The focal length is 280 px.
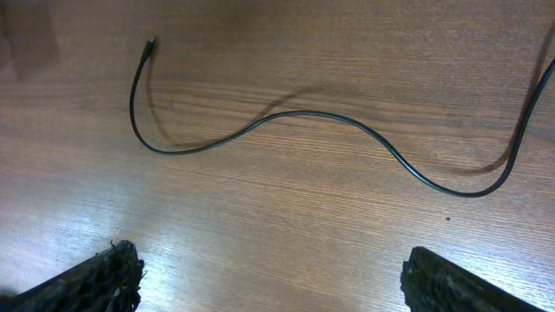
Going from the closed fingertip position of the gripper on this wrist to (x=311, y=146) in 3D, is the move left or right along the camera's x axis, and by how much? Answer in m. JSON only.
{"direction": "right", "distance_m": 0.039}

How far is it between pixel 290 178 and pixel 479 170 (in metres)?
0.18

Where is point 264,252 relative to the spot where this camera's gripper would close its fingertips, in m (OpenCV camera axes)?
(-0.012, 0.075, 0.222)

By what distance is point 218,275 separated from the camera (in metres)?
0.34

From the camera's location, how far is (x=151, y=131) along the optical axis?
13.87 inches

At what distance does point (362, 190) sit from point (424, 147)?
70 mm

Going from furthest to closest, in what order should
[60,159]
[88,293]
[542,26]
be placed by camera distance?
1. [60,159]
2. [542,26]
3. [88,293]

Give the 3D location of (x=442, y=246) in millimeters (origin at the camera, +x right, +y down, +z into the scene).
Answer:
(159, 87, 266)

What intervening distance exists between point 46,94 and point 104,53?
118 millimetres

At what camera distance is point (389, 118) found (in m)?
0.27

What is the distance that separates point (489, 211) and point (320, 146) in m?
0.17

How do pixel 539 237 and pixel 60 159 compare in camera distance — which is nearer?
pixel 539 237

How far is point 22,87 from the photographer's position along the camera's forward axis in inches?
16.28

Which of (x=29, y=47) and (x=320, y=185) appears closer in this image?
(x=320, y=185)

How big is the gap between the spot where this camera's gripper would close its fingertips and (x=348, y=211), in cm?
21.0

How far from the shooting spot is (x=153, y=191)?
35.5 cm

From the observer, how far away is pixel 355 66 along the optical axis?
28.1cm

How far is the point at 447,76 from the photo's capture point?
25.8 centimetres

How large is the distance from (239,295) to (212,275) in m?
0.04

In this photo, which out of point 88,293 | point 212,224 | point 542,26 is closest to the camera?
point 88,293

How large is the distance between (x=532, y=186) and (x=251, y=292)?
0.29m

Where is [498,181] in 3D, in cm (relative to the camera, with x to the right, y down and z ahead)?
(20.0, 2.3, 24.9)

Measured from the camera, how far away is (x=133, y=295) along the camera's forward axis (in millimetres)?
91

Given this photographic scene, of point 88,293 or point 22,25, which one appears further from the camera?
point 22,25

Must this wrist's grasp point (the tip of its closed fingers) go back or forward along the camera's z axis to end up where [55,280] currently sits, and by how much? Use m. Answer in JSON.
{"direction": "back", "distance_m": 0.029}

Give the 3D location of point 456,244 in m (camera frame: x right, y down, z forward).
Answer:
(0.171, 0.084, 0.262)

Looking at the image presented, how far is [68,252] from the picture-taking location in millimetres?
403
